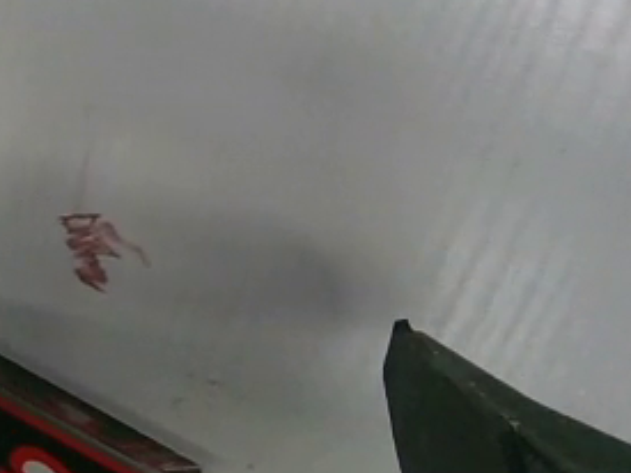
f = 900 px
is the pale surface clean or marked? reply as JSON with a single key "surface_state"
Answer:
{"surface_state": "marked"}
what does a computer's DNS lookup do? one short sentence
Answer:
It translates a domain name into an IP address.
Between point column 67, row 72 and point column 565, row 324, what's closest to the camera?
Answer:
point column 67, row 72
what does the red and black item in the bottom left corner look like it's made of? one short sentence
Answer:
It looks like printed cardboard.
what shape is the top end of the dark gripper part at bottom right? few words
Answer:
tapered to a point
